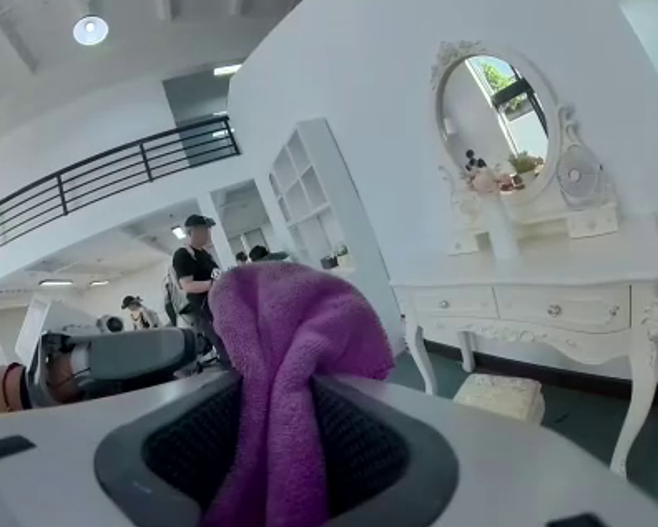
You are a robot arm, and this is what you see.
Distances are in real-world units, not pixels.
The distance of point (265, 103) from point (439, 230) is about 7.4 ft.
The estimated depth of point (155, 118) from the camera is 10.3 ft.
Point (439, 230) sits 4.4 ft from the camera.
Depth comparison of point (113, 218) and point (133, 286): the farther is point (133, 286).
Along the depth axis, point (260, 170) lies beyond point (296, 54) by 5.6 ft.
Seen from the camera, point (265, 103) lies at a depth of 7.8 ft.
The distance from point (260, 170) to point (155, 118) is 7.1 ft.
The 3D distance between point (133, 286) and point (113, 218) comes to 7.8 ft.
